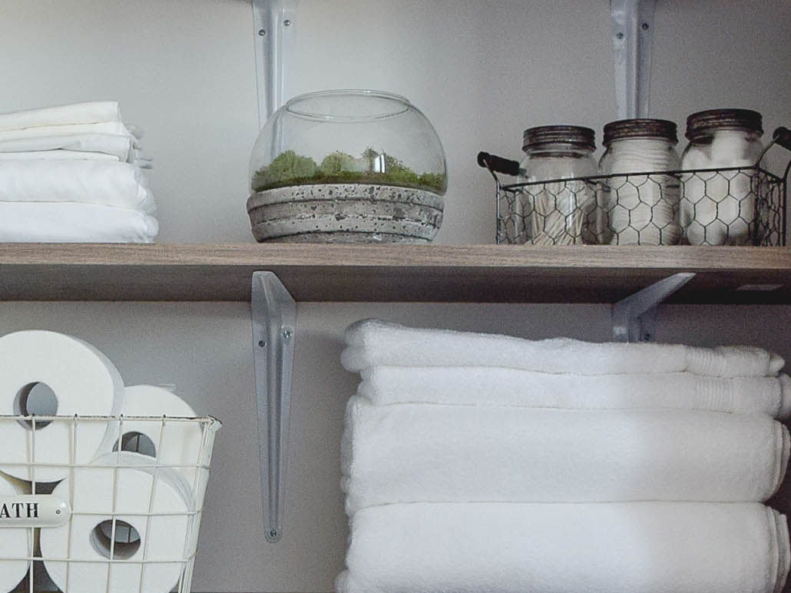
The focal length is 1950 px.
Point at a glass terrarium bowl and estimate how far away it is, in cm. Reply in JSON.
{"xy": [347, 170], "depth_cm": 144.9}
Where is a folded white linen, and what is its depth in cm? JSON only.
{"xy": [567, 555], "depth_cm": 145.4}
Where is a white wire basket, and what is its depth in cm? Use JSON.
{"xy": [18, 506], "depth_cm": 144.9}
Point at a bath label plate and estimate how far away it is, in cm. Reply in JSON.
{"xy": [9, 511], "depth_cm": 145.0}
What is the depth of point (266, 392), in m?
1.647
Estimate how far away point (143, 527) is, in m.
1.459
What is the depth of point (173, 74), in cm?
165.4
